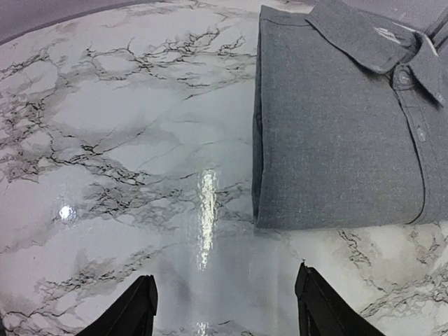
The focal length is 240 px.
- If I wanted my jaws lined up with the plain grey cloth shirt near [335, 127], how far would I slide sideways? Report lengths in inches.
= right by 3.2
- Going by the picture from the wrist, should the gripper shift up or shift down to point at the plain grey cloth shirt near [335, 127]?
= up
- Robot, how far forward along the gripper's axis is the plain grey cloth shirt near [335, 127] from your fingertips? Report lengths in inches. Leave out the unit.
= 3.5
